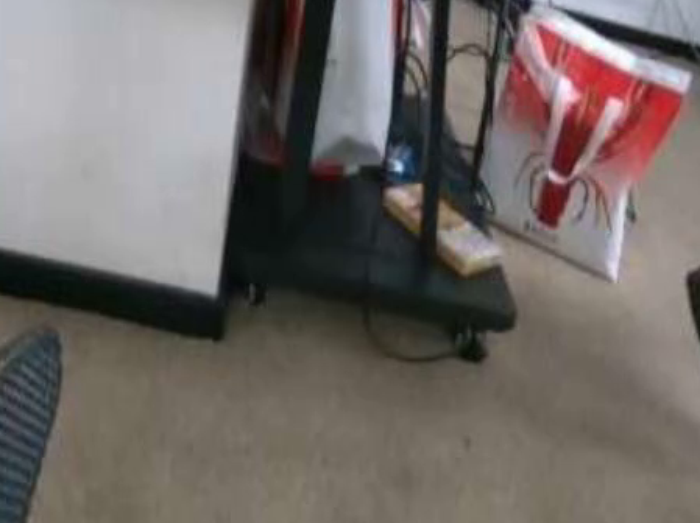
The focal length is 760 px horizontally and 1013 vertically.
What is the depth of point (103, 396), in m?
0.866
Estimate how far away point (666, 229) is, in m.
1.612
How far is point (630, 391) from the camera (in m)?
1.122
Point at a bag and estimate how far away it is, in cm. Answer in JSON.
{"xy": [583, 115], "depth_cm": 129.2}
